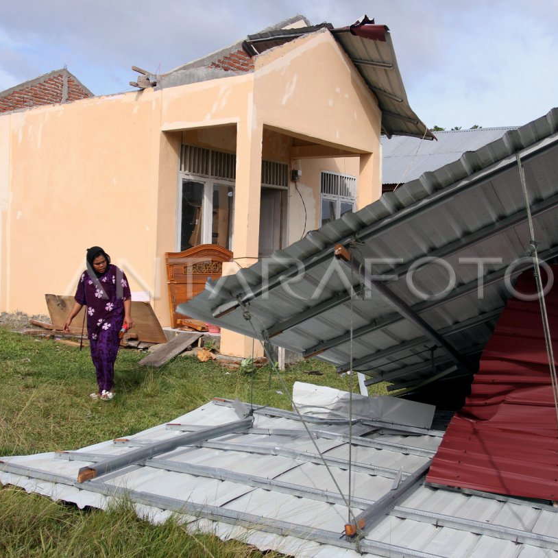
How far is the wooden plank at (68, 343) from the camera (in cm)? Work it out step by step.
Edge pixels: (55, 338), (78, 346)
Actual size ~ 37.5 cm
Size in pixels = sqrt((78 - 55)**2 + (346 - 338)**2) = 24 px
Focal length ~ 660 px
Depth = focal length * actual size / size in pixels = 660 * 37.5 / 24 = 1031.2 cm
